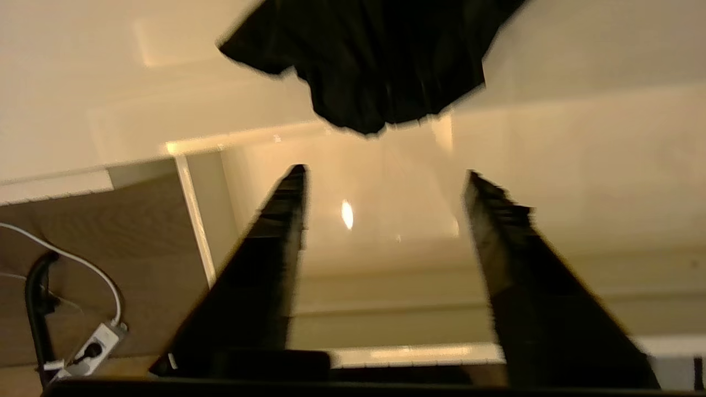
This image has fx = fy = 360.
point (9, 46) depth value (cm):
25.7
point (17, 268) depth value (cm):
87.5
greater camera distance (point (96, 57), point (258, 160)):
point (258, 160)
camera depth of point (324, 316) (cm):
36.5
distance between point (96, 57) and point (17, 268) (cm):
94.6
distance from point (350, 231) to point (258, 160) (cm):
13.0
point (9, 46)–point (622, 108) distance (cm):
52.1
